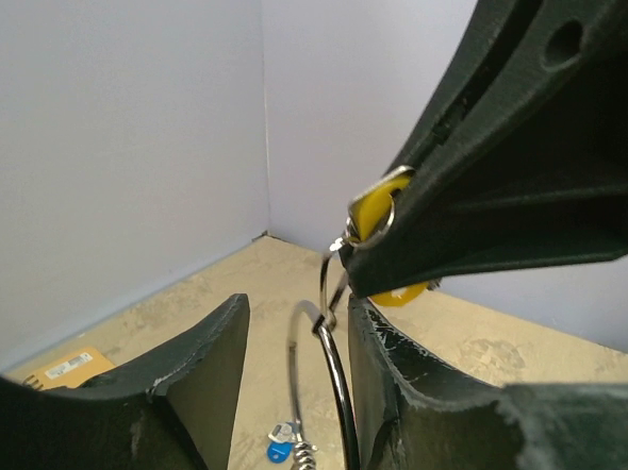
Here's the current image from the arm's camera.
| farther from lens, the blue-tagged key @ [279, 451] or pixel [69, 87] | pixel [69, 87] |
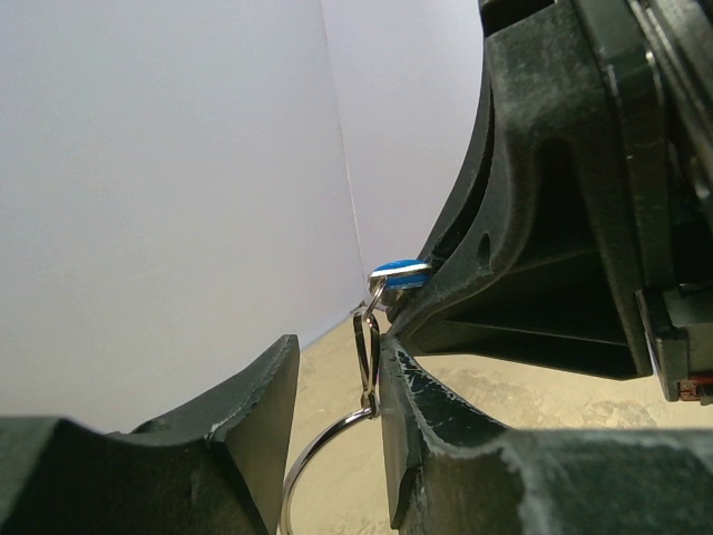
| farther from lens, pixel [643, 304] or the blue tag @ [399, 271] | the blue tag @ [399, 271] |
